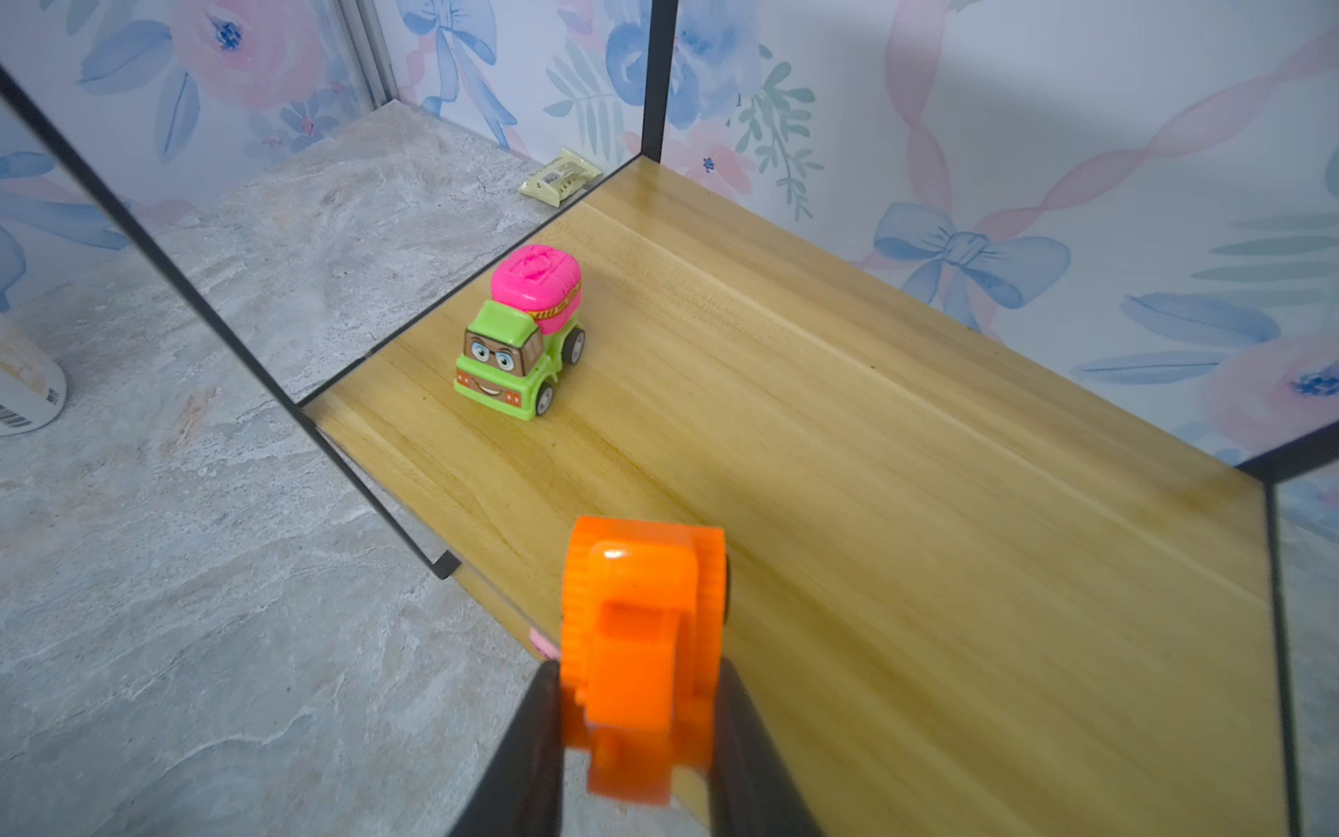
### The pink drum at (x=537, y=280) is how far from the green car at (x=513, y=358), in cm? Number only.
2.5

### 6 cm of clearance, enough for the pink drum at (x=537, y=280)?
Yes

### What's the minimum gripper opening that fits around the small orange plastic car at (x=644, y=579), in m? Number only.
0.027

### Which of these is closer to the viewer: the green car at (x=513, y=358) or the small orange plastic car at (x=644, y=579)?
small orange plastic car

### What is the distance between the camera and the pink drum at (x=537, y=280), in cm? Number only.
14.9

